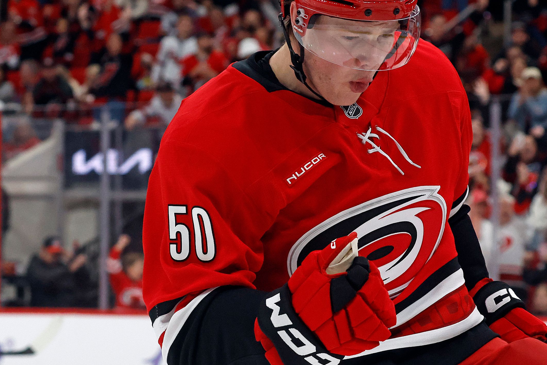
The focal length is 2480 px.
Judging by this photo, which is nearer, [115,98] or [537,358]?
[537,358]

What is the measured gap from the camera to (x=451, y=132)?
13.5 ft

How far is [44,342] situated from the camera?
12556mm

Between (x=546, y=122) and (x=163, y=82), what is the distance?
594 centimetres

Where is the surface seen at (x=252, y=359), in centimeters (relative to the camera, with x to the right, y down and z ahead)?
(-3, 24, 341)

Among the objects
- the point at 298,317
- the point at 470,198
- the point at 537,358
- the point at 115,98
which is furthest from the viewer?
the point at 115,98

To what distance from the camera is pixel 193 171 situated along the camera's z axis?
3634 millimetres

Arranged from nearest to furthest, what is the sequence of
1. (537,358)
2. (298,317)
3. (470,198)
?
(298,317) < (537,358) < (470,198)

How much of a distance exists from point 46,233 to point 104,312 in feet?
3.13

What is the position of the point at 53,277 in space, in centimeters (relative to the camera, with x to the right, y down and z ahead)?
(-128, 55, 1438)

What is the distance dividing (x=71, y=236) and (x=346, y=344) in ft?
34.7

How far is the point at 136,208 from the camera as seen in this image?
13464mm

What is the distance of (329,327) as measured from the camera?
3201 mm

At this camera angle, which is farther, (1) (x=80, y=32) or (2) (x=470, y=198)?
(1) (x=80, y=32)

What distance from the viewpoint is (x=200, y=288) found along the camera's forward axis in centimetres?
351

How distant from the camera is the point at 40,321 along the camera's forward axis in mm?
14888

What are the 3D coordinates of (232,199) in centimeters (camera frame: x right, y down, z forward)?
(-6, 3, 365)

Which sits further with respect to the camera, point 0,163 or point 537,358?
point 0,163

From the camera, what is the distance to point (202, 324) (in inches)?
138

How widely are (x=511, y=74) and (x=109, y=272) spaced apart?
3.28 meters

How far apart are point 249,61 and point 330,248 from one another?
76cm

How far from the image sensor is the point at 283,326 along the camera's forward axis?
3288 millimetres

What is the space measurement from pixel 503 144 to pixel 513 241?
0.50m
